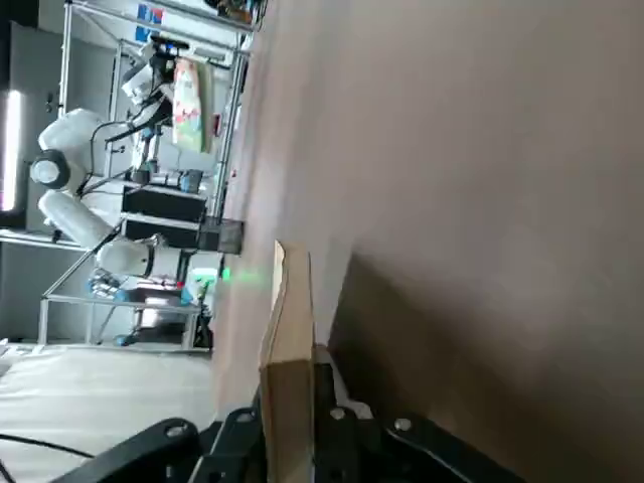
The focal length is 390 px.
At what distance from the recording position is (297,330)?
117 millimetres

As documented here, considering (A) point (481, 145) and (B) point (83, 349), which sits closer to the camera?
(A) point (481, 145)

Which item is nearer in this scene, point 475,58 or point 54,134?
point 475,58

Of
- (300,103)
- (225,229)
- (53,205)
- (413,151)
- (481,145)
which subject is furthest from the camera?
(53,205)

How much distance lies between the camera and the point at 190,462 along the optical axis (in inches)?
3.53

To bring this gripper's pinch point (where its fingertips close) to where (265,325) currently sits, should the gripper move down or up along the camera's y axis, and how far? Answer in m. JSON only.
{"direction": "down", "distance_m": 0.046}

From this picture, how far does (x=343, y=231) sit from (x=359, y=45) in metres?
0.14

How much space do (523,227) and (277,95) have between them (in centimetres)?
65.7

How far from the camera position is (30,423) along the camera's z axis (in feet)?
5.15

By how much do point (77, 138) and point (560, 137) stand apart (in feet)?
4.27

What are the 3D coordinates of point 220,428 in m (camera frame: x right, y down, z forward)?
(-0.027, 0.050, 0.104)

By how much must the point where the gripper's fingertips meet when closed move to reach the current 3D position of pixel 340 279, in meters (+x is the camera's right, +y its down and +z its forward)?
(0.020, -0.031, 0.099)

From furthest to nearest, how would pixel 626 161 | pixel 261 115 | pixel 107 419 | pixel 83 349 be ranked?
1. pixel 83 349
2. pixel 107 419
3. pixel 261 115
4. pixel 626 161

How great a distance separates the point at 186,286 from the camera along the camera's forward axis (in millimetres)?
1363

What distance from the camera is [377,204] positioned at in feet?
0.71

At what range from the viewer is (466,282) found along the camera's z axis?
135 mm

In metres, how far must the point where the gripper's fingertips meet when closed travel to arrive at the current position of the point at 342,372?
0.08

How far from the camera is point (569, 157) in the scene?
0.10 metres

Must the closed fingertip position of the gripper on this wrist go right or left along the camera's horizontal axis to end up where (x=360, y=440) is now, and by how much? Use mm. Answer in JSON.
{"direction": "right", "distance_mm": 18}

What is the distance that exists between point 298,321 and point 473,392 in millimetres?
61

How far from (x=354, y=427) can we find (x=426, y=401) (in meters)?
0.06

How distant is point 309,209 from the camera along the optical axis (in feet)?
1.16

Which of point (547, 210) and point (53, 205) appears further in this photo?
point (53, 205)

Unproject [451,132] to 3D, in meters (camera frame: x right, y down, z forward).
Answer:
(0.052, -0.045, 0.158)

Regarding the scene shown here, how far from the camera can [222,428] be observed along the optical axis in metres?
0.10

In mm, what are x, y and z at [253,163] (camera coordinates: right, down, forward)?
(-170, -193, 943)

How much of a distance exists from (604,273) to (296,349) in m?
0.08
